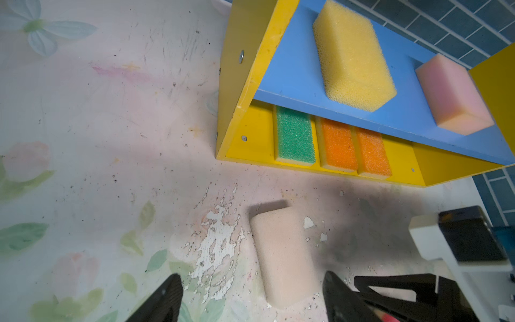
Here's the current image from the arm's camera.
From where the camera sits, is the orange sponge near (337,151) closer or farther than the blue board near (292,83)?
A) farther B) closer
A)
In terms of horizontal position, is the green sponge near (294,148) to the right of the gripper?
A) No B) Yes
B)
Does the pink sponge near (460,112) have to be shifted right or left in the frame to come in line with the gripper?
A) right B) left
B)
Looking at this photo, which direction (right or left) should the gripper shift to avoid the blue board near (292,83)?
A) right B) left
B)
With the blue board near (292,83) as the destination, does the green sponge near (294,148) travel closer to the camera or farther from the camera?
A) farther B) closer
B)
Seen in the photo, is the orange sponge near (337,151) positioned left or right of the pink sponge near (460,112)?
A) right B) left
B)
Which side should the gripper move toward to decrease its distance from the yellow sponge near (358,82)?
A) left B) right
B)
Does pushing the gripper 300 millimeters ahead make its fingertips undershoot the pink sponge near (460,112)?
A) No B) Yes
A)
